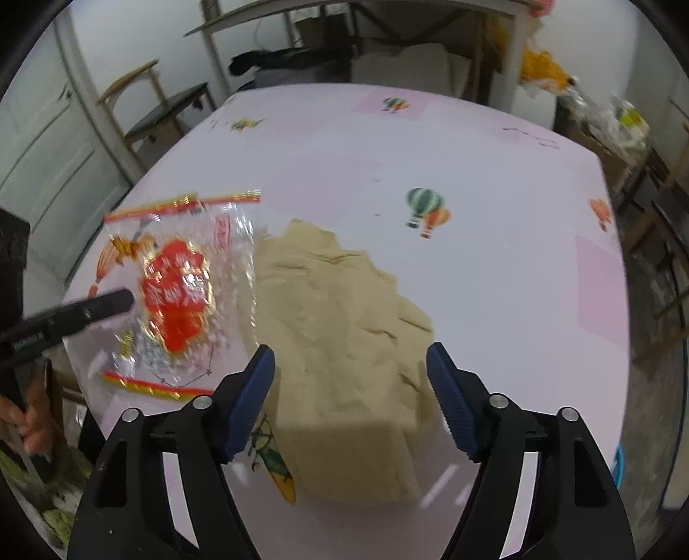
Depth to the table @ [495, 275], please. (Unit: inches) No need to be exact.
6
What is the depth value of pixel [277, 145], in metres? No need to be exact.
0.26
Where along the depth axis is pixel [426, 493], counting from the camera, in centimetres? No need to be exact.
9
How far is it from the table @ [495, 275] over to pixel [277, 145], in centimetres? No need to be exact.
26
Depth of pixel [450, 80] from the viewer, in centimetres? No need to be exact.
89
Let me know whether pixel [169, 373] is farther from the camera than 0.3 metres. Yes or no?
no
